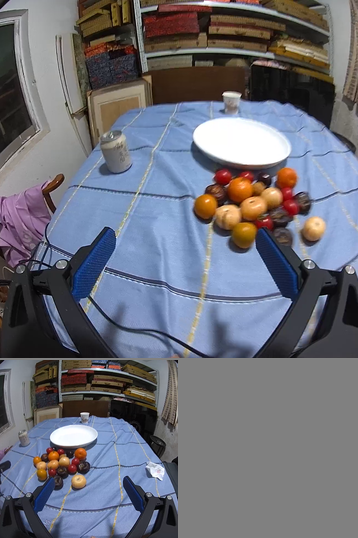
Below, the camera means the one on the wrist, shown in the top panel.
Input: Which one is more in the foreground, the paper cup @ <231, 102> or the drink can @ <116, 155>?
Output: the drink can
Input: Compute the depth of the point at <91, 176> in camera coordinates. Round it.
Output: approx. 0.39 m
Input: Is the empty white plate @ <243, 141> or is the point at <238, 111> the farther one from the camera?
Output: the point at <238, 111>
Input: What is the depth separation between the point at <276, 273> and the point at <90, 107>, the farther of the two? Round it.
Output: approx. 1.31 m
Input: Of the point at <117, 53> and the point at <196, 323>, which has the smaller depth?
Output: the point at <196, 323>
Input: i need the depth for the point at <238, 181>
Round it.
Output: approx. 0.28 m
Input: Roughly how far is the drink can @ <116, 155> from the paper cup @ <231, 102> in the actual scene? Round it.
Output: approx. 0.48 m
Input: What distance separates the empty white plate @ <243, 141> from the point at <238, 111>? Round it.
Output: approx. 0.29 m
